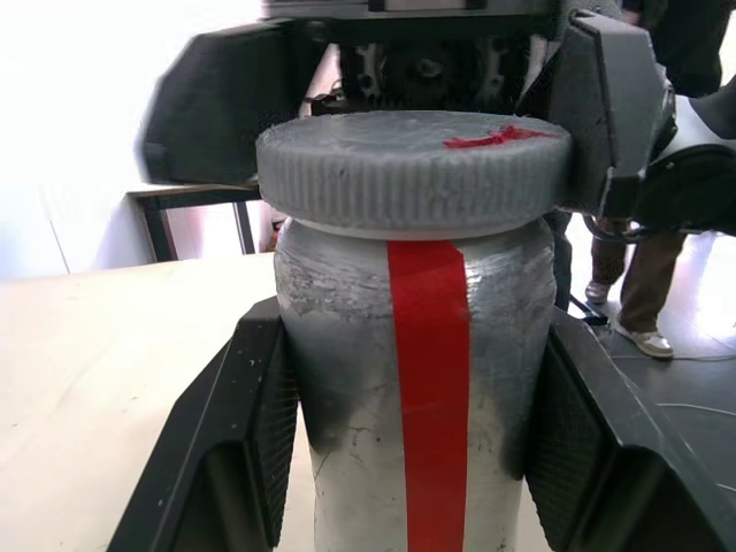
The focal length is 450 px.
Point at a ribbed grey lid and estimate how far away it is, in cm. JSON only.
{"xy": [403, 171], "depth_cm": 5.5}
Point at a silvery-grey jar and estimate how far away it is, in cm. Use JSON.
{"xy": [428, 380], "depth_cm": 6.4}
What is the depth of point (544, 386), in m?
0.073
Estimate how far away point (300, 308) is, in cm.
6.8
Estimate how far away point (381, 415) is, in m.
0.068
